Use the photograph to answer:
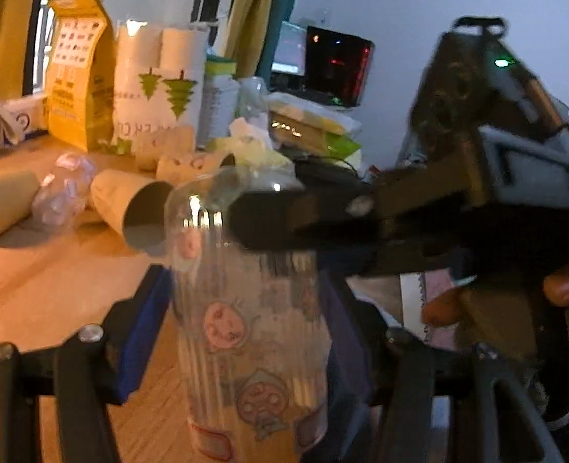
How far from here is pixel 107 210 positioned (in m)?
0.271

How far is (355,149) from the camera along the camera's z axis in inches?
24.86

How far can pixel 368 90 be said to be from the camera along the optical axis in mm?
2306

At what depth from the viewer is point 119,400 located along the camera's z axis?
0.063m

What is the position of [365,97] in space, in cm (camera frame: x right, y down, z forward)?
(66.9, -104.4, 233.4)

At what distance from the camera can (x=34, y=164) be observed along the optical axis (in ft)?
1.150

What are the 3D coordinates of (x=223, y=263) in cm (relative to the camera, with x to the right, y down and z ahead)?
(-2.0, 1.1, 10.6)

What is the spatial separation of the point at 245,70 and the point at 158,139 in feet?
3.273

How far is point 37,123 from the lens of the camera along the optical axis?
0.413m

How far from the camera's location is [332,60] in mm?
2056

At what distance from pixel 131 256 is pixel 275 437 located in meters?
0.229

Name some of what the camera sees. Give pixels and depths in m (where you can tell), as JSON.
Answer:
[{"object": "crumpled clear wrapper", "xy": [63, 190]}, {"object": "yellow bag", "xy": [78, 91], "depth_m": 0.379}]

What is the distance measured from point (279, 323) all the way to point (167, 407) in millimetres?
116

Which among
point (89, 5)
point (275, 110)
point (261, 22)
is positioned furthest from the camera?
point (261, 22)

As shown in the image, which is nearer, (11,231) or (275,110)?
(11,231)

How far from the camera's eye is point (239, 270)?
106 millimetres

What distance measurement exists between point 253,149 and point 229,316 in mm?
350

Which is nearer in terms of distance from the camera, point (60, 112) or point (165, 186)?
point (165, 186)
